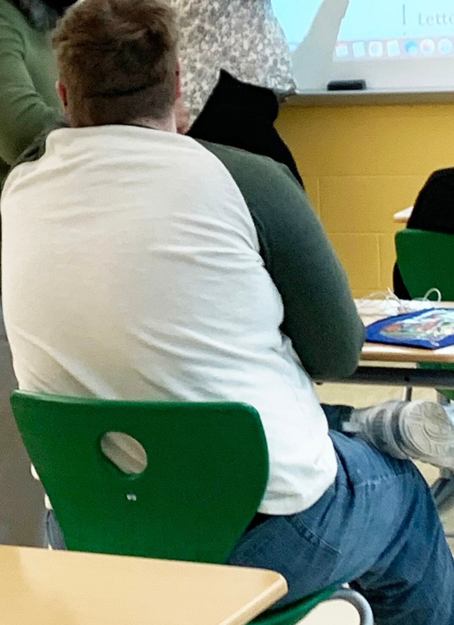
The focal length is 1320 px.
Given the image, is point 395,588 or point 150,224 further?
point 395,588

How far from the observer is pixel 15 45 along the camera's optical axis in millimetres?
2187

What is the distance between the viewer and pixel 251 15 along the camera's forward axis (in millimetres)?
4482

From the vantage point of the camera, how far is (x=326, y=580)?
1726mm

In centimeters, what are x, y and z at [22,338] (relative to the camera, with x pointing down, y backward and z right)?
(3, -169, -26)

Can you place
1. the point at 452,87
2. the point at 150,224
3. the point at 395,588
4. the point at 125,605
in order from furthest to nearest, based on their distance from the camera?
1. the point at 452,87
2. the point at 395,588
3. the point at 150,224
4. the point at 125,605

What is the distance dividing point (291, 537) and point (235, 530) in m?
0.09

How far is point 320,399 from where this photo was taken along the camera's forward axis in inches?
180

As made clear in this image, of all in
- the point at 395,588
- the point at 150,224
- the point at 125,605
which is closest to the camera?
the point at 125,605

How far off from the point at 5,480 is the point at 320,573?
2.73 ft

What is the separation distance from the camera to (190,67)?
4.45 m

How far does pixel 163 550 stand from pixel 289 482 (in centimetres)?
18

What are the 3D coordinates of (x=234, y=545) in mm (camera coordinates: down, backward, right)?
(285, -1631, 9)

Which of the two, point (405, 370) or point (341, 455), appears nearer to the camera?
point (341, 455)

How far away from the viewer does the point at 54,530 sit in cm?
198

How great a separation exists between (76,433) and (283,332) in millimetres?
318

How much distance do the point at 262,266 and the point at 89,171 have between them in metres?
0.24

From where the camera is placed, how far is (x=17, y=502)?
2.38 metres

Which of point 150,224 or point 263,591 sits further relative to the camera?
point 150,224

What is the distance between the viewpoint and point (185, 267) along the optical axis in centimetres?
156

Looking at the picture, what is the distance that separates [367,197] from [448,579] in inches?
123

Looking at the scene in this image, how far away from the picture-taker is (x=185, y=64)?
4424 mm

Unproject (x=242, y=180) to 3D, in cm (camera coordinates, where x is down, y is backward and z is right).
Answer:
(-16, -163, 2)
